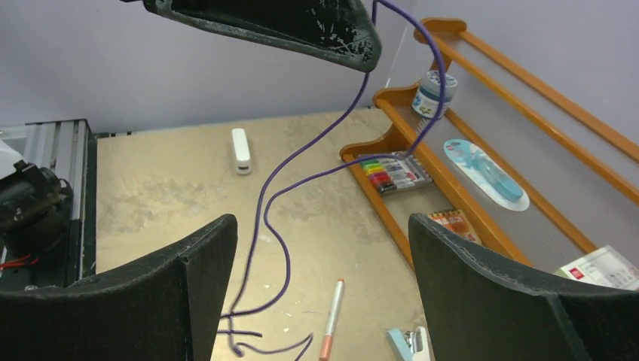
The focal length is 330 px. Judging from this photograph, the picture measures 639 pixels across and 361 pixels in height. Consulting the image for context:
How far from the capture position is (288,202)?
0.62 meters

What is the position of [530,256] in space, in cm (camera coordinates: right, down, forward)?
(27.1, 9.4, 42.9)

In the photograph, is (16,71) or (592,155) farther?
(16,71)

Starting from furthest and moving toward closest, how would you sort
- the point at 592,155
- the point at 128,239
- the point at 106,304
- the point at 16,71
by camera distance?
1. the point at 16,71
2. the point at 128,239
3. the point at 592,155
4. the point at 106,304

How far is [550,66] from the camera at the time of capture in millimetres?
519

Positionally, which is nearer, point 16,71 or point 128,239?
point 128,239

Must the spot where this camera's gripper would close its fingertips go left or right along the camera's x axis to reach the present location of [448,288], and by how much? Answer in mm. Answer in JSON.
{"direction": "right", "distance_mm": 40}

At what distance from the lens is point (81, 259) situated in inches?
18.64

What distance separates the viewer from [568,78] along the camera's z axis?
0.50 meters

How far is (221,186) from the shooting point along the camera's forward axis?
62.0 cm

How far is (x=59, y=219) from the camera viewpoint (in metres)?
0.47

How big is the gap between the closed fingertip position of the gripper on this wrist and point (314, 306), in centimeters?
38.1

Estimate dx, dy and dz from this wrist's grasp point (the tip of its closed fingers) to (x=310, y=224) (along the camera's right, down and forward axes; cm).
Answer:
(-2.7, 5.5, 44.5)

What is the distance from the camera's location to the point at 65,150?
60.7 centimetres

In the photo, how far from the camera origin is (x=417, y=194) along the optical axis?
0.69 meters

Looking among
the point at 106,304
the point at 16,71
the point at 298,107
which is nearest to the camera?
the point at 106,304

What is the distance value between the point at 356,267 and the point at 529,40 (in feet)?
1.57

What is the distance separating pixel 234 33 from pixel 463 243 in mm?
108

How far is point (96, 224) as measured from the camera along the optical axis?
0.52m

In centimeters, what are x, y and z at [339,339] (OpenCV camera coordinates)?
(2.0, 21.9, 46.4)

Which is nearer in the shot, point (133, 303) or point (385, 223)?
point (133, 303)

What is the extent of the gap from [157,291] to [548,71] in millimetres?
633

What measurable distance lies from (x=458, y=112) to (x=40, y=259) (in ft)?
2.46

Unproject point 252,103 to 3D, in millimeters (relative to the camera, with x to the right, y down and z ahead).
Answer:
(-179, -202, 797)

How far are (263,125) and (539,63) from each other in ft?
1.82

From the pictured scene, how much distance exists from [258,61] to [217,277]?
0.69 m

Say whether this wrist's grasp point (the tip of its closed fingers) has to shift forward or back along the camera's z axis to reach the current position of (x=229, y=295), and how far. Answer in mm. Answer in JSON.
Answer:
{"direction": "forward", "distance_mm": 331}
